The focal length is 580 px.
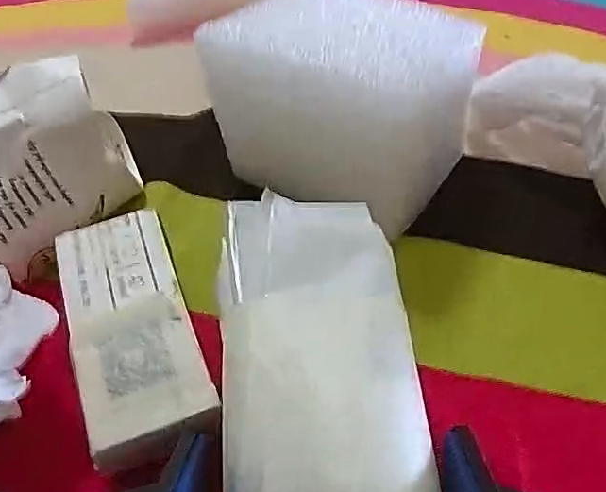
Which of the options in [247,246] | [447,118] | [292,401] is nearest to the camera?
[292,401]

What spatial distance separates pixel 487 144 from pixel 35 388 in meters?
0.166

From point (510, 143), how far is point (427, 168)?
0.056m

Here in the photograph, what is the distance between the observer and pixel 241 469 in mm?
103

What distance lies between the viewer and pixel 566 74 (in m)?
0.168

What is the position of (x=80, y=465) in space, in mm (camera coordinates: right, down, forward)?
(-54, 52, 127)

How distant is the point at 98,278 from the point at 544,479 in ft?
0.392

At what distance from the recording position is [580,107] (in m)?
0.162

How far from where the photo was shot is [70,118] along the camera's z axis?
0.155 m

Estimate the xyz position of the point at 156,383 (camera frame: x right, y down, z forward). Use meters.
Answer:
(-0.033, 0.030, 0.123)

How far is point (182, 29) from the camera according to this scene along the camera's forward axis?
283mm

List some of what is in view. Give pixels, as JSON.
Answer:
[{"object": "flat clear plastic packet", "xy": [336, 426]}]

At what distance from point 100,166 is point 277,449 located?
0.105 metres

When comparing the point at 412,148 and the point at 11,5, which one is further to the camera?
the point at 11,5

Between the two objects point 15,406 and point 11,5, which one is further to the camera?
point 11,5

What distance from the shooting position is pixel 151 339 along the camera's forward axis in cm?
13.1

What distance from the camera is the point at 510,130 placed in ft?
0.627

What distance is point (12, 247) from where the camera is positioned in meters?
0.161
